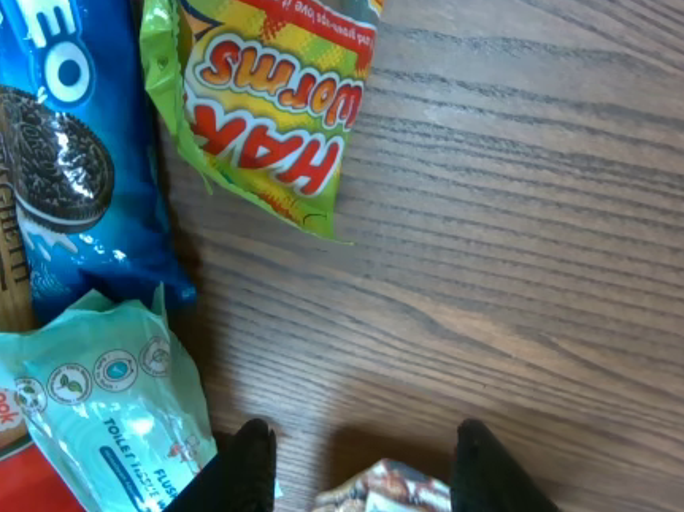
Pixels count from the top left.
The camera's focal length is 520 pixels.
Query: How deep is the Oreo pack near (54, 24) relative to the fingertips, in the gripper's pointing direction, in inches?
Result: 3.8 in from the fingertips.
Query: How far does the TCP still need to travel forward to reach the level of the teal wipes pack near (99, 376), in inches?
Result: Approximately 2.7 in.
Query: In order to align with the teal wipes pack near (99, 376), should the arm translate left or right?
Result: Left.
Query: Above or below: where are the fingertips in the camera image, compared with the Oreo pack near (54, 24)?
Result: In the camera image, the fingertips are below the Oreo pack near (54, 24).
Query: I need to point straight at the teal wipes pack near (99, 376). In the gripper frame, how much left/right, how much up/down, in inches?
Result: The alignment correction needed for the teal wipes pack near (99, 376) in the tool frame is 3.4 in to the left and 1.5 in down.
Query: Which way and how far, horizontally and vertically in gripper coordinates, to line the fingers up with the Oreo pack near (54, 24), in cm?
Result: To center the Oreo pack near (54, 24) on the tool axis, the gripper moves 8.9 cm to the left and 7.0 cm up.
